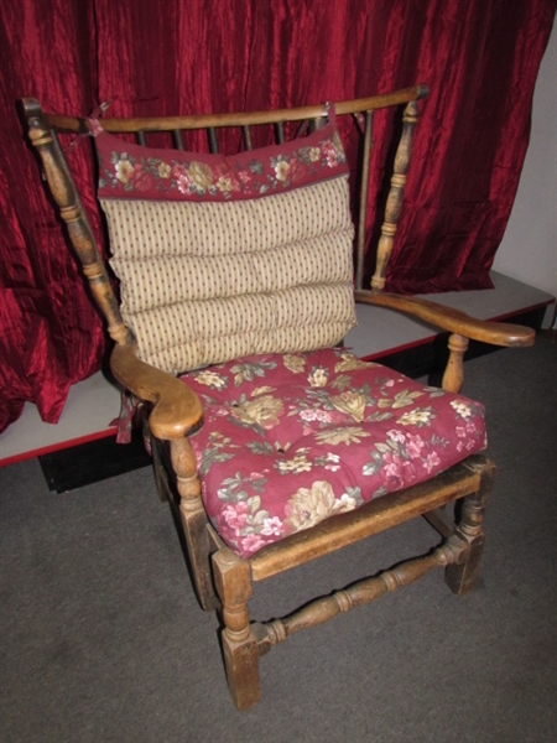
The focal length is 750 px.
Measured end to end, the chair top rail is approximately 0.79 m.
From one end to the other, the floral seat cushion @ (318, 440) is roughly 0.50 m.
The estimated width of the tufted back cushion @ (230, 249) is 0.47 m.
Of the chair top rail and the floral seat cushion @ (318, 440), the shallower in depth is the floral seat cushion.
